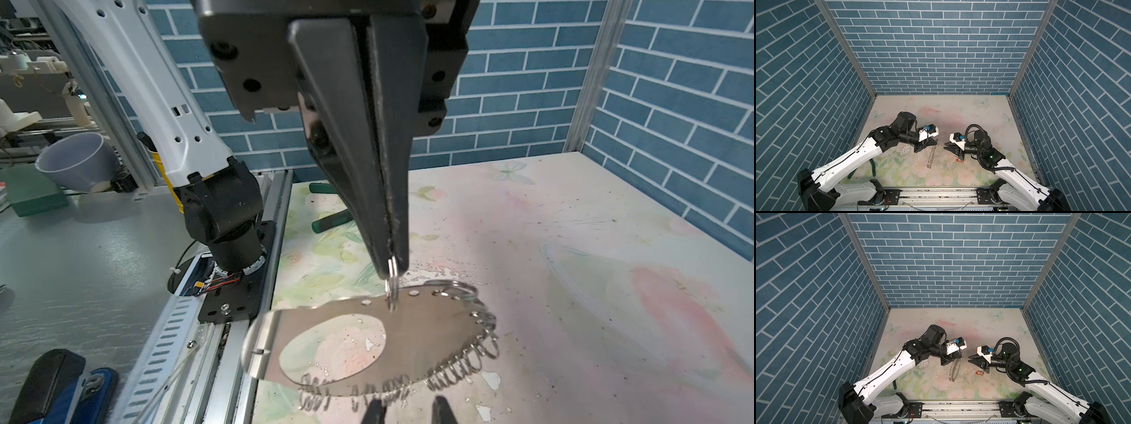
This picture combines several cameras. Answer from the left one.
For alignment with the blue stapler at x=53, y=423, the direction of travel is left.
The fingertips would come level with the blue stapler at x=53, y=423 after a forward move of 4 in.
